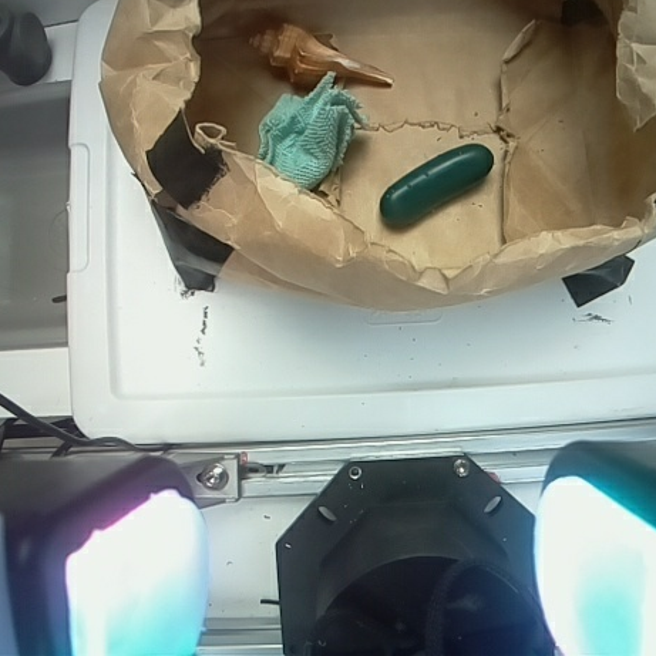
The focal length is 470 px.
Input: In the wrist camera's frame, what's the left/right, up/down and forward/back translation from the cucumber toy at [437, 185] to the blue cloth at [309, 131]?
Output: Left: 7.3 centimeters / up: 2.8 centimeters / back: 0.7 centimeters.
Input: Is the width of the cucumber toy at [437, 185] larger than 1.3 centimeters?
Output: Yes.
Input: Which direction, right or left, gets the seashell at [309, 59] over to the cucumber toy at [437, 185]?
Output: Right.
Input: Going by the picture alone, is the seashell at [309, 59] up or down from the cucumber toy at [437, 185]? One word.
Output: Up.
